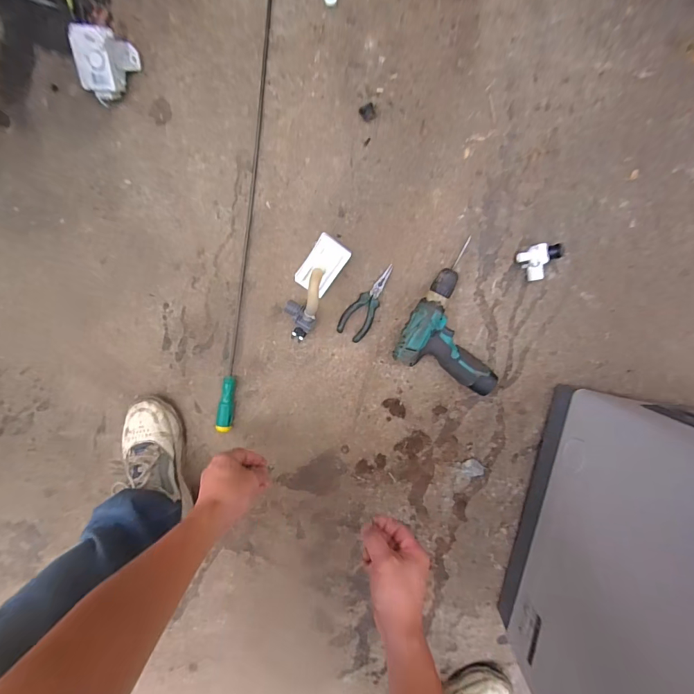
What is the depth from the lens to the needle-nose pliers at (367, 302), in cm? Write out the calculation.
Opposite edges: (391, 264), (353, 343)
Real size across the view ≈ 16.4 cm
Apparent size = √((391 - 353)² + (343 - 264)²) = 88 px
Focal length ≈ 390 px
Distance = focal length · real size / apparent size = 390 · 16.4 / 88 = 72.7 cm
